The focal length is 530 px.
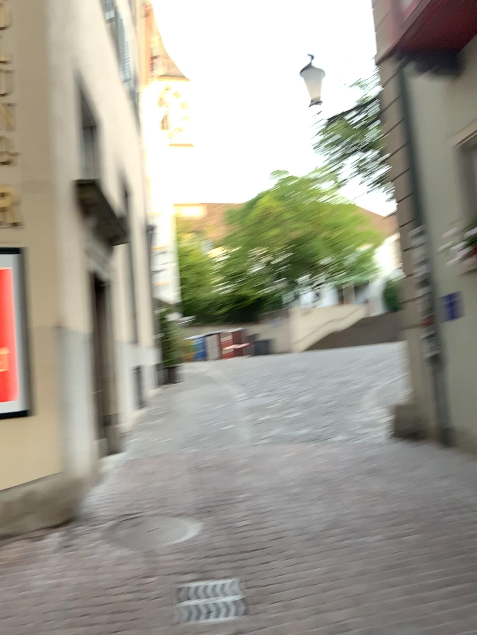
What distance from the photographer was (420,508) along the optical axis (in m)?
4.22

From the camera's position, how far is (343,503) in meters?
4.48

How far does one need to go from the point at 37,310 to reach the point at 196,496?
2227 millimetres

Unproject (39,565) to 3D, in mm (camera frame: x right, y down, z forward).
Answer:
(-1384, 1735, 3697)

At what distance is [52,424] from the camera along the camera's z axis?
4727mm

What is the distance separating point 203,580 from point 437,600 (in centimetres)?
141

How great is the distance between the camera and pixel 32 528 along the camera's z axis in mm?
4324

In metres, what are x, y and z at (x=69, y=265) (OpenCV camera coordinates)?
(-1.53, -0.45, 4.82)

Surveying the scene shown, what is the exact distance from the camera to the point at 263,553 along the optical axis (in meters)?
3.73

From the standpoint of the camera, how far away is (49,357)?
15.5 feet

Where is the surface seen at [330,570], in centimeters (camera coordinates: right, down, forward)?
(58, 162, 338)

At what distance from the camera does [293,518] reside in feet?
14.0

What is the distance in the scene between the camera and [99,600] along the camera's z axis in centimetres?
319

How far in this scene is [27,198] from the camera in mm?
4785
